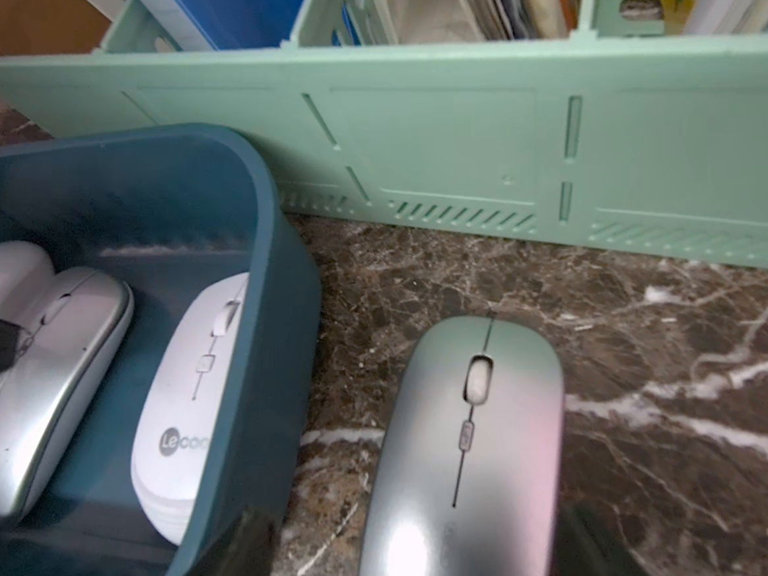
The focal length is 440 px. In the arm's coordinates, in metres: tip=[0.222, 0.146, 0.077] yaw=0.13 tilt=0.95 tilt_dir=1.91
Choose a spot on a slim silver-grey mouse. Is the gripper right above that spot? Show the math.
Slim silver-grey mouse: pixel (26, 409)
Spot straight below the gripper: (449, 529)
Error right in the picture ~ -0.180 m
Error up in the picture ~ 0.040 m
Picture right, in the arm's axes = (cos(yaw), sin(yaw)) = (cos(0.13), sin(0.13)) = (0.992, 0.130)
Picture up, in the arm's axes = (-sin(yaw), cos(yaw)) = (-0.130, 0.992)
Move = error right * picture right + error up * picture up = -0.180 * (0.992, 0.130) + 0.040 * (-0.130, 0.992) = (-0.184, 0.016) m
Target = tip + move = (0.222, 0.146) + (-0.184, 0.016) = (0.038, 0.162) m
Length of the move = sqrt((-0.184)**2 + 0.016**2) = 0.185 m
Lined up (within 0.02 m)? 0.185 >= 0.02, so no
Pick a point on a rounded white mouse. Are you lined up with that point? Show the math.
Rounded white mouse: pixel (184, 396)
Spot straight below the gripper: (449, 529)
Error right in the picture ~ -0.095 m
Error up in the picture ~ 0.039 m
Picture right, in the arm's axes = (cos(yaw), sin(yaw)) = (cos(0.13), sin(0.13)) = (0.992, 0.130)
Picture up, in the arm's axes = (-sin(yaw), cos(yaw)) = (-0.130, 0.992)
Move = error right * picture right + error up * picture up = -0.095 * (0.992, 0.130) + 0.039 * (-0.130, 0.992) = (-0.099, 0.026) m
Target = tip + move = (0.222, 0.146) + (-0.099, 0.026) = (0.123, 0.172) m
Length of the move = sqrt((-0.099)**2 + 0.026**2) = 0.102 m
Lined up (within 0.02 m)? 0.102 >= 0.02, so no
